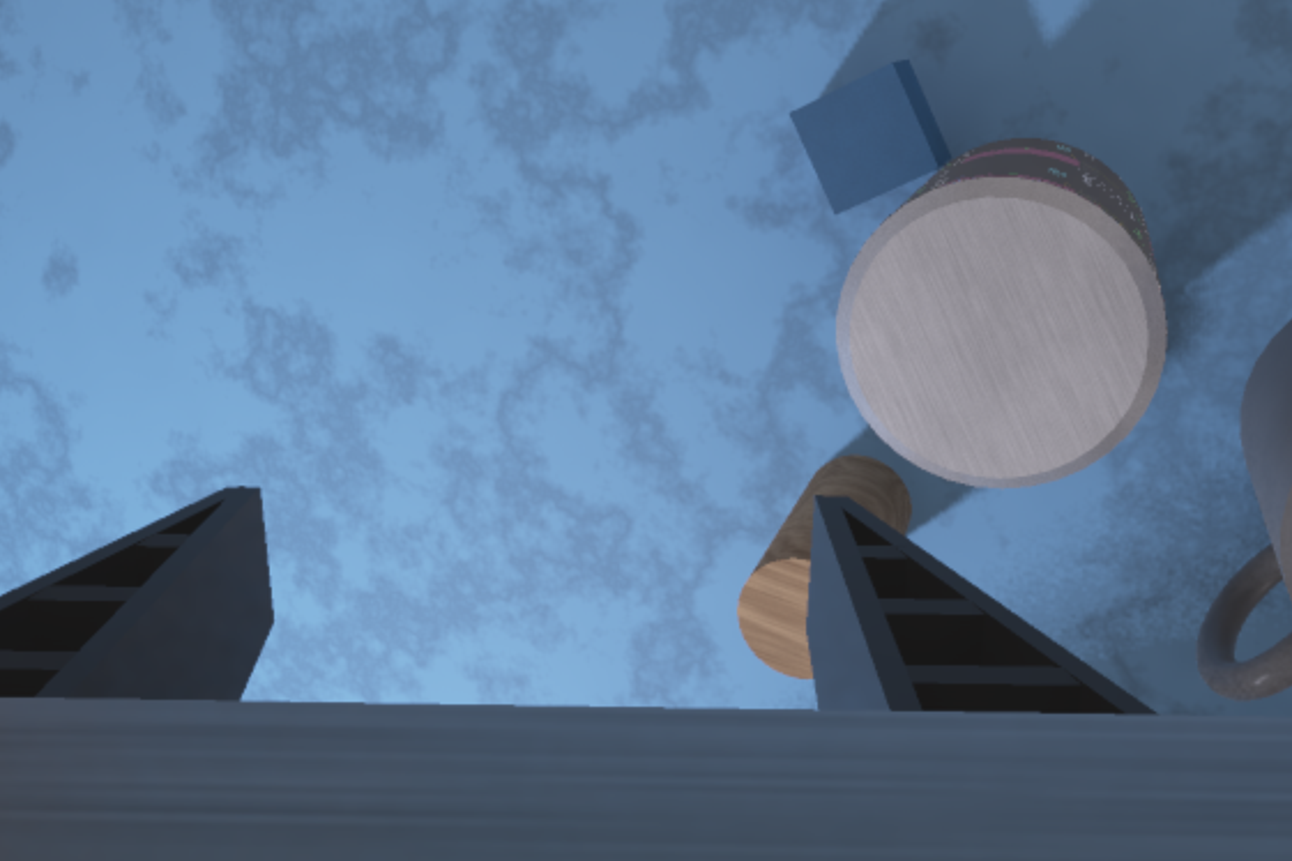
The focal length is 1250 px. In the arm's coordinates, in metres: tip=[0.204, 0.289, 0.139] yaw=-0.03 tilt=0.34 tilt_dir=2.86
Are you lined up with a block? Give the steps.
Block: pixel (871, 136)
Going straight down, the gripper lands at: (884, 228)
Gap right in the picture: about -0.016 m
Gap up in the picture: about 0.014 m
Picture right, in the arm's axes = (cos(yaw), sin(yaw)) = (cos(-0.03), sin(-0.03)) = (1.000, -0.030)
Picture up, in the arm's axes = (-sin(yaw), cos(yaw)) = (0.030, 1.000)
Move = gap right * picture right + gap up * picture up = -0.016 * (1.000, -0.030) + 0.014 * (0.030, 1.000) = (-0.016, 0.014) m
New position = tip + move = (0.204, 0.289) + (-0.016, 0.014) = (0.188, 0.303) m
Distance to move = sqrt((-0.016)^2 + 0.014^2) = 0.021 m
Lined up (within 0.02 m)? 0.021 >= 0.02, so no
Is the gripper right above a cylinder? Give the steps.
Cylinder: pixel (788, 560)
Going straight down, the gripper lands at: (884, 228)
Gap right in the picture: about -0.022 m
Gap up in the picture: about -0.096 m
Picture right, in the arm's axes = (cos(yaw), sin(yaw)) = (cos(-0.03), sin(-0.03)) = (1.000, -0.030)
Picture up, in the arm's axes = (-sin(yaw), cos(yaw)) = (0.030, 1.000)
Move = gap right * picture right + gap up * picture up = -0.022 * (1.000, -0.030) + (-0.096) * (0.030, 1.000) = (-0.025, -0.095) m
New position = tip + move = (0.204, 0.289) + (-0.025, -0.095) = (0.179, 0.194) m
Distance to move = sqrt((-0.025)^2 + (-0.095)^2) = 0.098 m
Lined up (within 0.02 m)? 0.098 >= 0.02, so no
